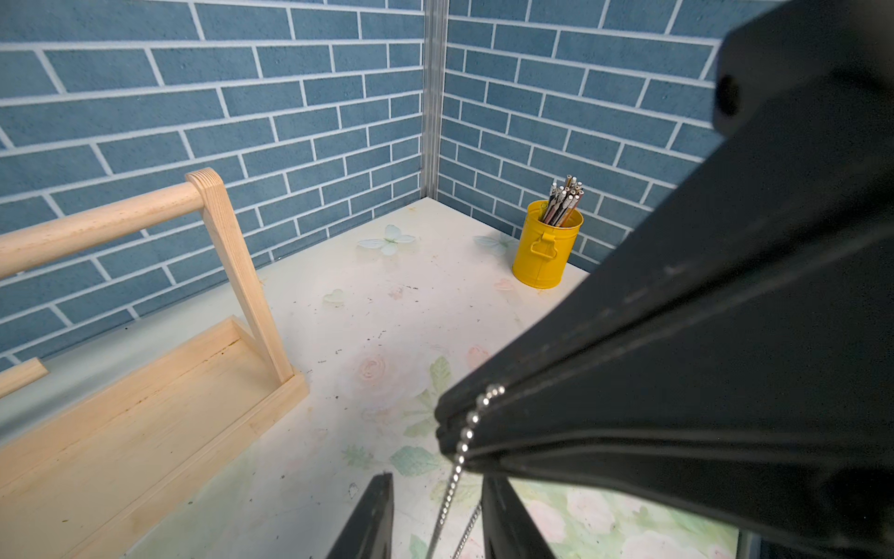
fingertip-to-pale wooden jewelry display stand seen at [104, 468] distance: 410 millimeters
